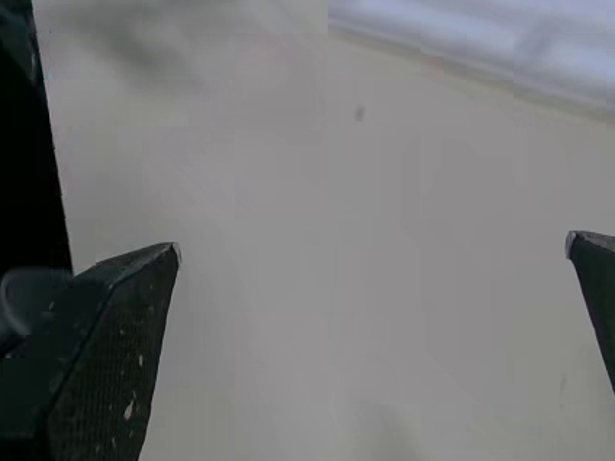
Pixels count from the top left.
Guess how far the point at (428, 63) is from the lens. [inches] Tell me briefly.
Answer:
Estimated at 11.9 inches.
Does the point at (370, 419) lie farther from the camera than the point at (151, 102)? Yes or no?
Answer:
No.
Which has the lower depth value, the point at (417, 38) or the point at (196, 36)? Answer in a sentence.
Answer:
The point at (417, 38) sits closer.
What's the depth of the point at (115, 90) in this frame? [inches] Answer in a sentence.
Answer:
I'd estimate 14.9 inches.
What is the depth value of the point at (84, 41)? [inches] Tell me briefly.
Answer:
16.9 inches.
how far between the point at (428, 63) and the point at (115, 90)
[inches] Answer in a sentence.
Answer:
The distance is about 8.2 inches.
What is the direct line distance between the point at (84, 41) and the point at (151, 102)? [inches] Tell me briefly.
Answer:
Around 4.7 inches, point to point.
